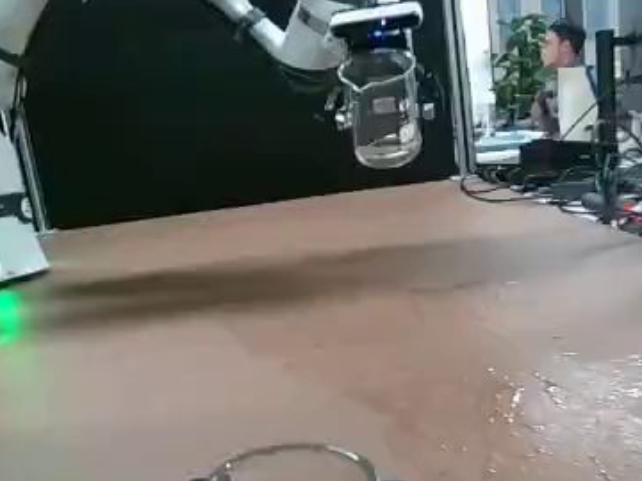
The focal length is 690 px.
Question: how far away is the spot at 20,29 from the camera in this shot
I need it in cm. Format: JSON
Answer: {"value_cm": 108.7}

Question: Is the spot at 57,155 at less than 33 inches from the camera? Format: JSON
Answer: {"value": false}

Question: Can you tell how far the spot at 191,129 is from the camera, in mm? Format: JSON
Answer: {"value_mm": 1835}

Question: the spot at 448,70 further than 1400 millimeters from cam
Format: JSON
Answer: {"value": true}

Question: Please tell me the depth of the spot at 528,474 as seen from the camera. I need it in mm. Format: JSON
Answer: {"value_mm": 388}

